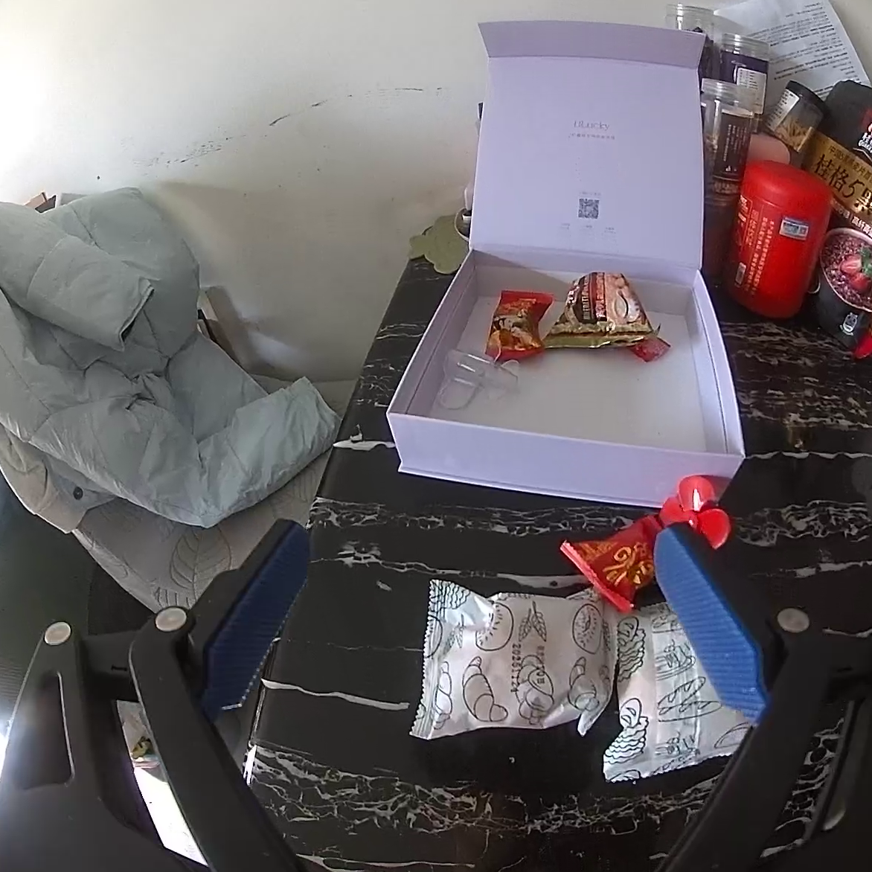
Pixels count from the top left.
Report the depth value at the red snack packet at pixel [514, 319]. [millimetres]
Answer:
The camera is separated from the red snack packet at pixel [514, 319] by 393mm.
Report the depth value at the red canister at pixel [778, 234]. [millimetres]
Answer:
The camera is separated from the red canister at pixel [778, 234] by 357mm.
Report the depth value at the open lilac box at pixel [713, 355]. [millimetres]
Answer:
The camera is separated from the open lilac box at pixel [713, 355] by 326mm.
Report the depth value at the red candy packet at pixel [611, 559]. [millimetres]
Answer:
The camera is separated from the red candy packet at pixel [611, 559] by 234mm.
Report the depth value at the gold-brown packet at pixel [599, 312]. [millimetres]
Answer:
The camera is separated from the gold-brown packet at pixel [599, 312] by 377mm.
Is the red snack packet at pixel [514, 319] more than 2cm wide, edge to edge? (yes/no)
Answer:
Yes.
